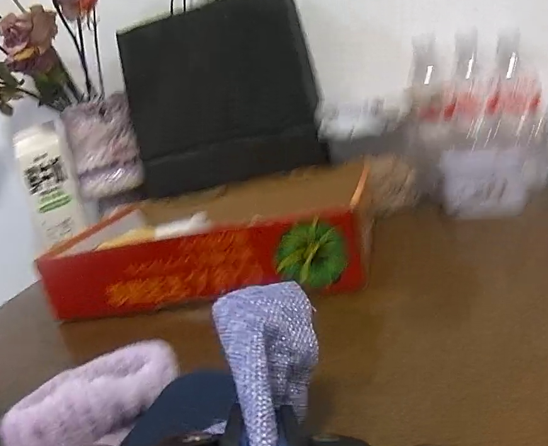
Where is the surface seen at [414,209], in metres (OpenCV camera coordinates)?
(0.174, -0.021, 0.567)

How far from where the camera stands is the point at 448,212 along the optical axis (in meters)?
0.526

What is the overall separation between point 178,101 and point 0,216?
0.536 meters

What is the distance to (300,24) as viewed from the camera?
611 mm

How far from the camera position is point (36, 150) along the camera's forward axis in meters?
0.622

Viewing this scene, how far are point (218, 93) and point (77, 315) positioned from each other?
12.71 inches

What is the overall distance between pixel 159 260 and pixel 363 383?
0.219 m

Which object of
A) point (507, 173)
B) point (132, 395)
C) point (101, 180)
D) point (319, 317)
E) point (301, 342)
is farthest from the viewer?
point (101, 180)

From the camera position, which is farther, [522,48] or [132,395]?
[522,48]

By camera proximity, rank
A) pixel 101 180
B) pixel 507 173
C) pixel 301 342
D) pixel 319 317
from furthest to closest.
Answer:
pixel 101 180, pixel 507 173, pixel 319 317, pixel 301 342

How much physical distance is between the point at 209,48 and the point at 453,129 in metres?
0.329

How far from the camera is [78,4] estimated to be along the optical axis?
0.523 meters

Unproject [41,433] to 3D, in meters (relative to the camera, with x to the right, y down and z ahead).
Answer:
(-0.106, 0.091, 0.177)

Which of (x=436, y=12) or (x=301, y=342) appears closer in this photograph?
(x=301, y=342)

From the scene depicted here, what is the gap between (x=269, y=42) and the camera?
1.787 feet

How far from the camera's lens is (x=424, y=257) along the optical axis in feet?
1.339

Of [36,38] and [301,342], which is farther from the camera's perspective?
[36,38]

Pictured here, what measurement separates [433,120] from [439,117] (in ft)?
0.037

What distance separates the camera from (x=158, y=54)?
594 millimetres

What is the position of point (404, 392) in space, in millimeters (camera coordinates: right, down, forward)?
(70, 88, 230)

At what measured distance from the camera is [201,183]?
2.037 ft

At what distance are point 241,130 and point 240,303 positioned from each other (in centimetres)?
47.1

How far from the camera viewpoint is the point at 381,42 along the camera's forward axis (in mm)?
623
